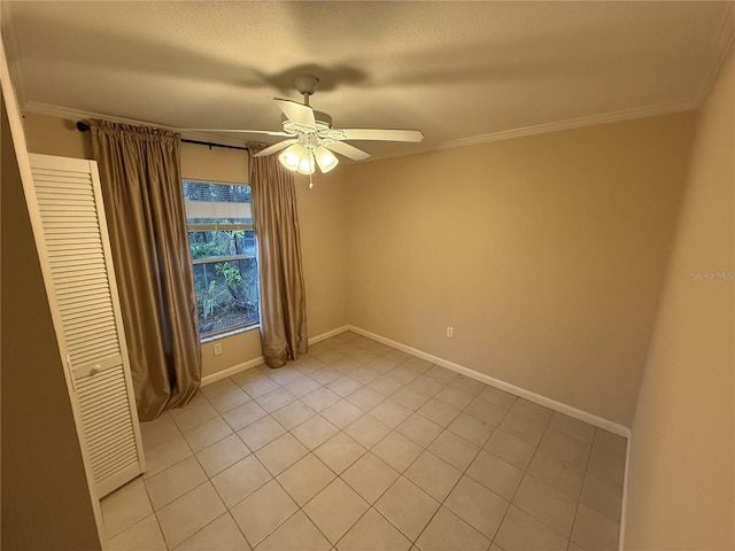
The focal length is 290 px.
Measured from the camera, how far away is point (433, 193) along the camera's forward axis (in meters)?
3.02

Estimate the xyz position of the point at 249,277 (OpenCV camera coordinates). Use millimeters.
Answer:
(-1309, 19, 3271)

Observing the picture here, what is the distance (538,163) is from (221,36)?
228 cm

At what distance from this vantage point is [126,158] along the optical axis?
7.17 ft

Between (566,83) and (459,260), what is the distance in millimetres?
1647

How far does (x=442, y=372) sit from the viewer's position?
10.4 ft

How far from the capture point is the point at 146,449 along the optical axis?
2139mm

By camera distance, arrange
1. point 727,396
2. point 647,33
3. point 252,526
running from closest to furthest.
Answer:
point 727,396
point 647,33
point 252,526

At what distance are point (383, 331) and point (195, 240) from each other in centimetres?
238

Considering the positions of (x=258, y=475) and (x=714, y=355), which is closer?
(x=714, y=355)

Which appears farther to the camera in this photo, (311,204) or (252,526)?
(311,204)

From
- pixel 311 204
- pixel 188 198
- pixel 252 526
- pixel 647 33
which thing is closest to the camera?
pixel 647 33

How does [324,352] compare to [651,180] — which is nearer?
[651,180]

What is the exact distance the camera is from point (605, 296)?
2.18 meters

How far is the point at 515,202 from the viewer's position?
251 centimetres

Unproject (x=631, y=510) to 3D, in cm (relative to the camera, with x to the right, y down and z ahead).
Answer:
(133, 118, 148)

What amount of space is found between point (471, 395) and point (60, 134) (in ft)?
12.4

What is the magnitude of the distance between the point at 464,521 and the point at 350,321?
9.33 ft

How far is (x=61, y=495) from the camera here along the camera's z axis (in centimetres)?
87

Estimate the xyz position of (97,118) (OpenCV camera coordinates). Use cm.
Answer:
(-188, -109, 205)

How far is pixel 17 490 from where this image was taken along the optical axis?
0.77m

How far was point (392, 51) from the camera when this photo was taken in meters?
1.27

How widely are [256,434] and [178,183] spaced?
7.07 feet
